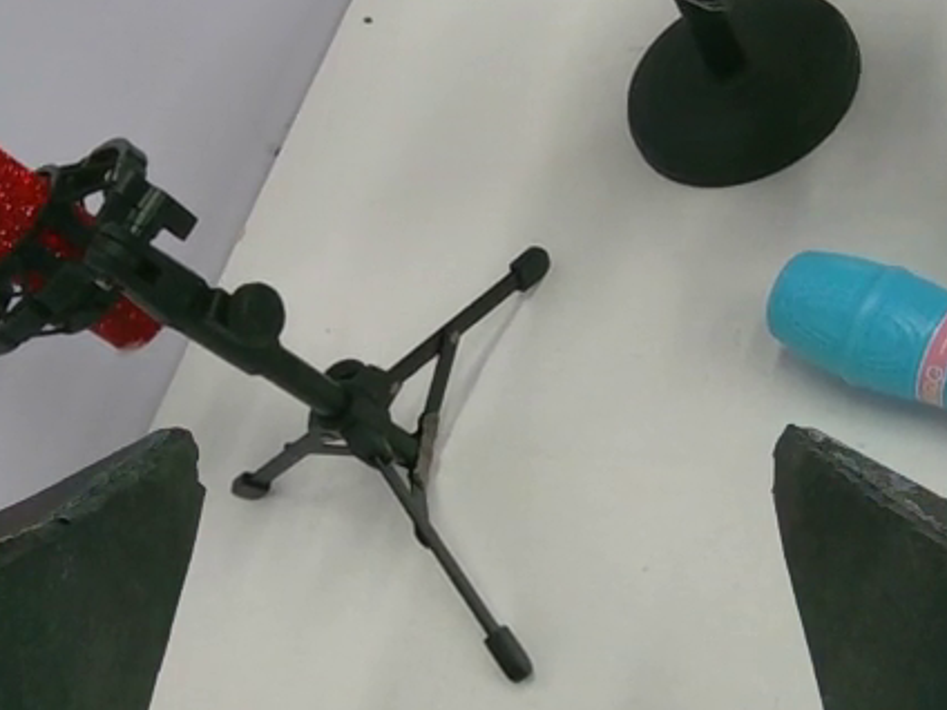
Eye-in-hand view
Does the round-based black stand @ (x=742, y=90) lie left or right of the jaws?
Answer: right
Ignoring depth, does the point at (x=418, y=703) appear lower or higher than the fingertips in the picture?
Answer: lower
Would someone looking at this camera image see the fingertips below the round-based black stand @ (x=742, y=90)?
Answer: yes
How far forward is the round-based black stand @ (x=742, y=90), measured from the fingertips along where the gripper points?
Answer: approximately 11.2 inches
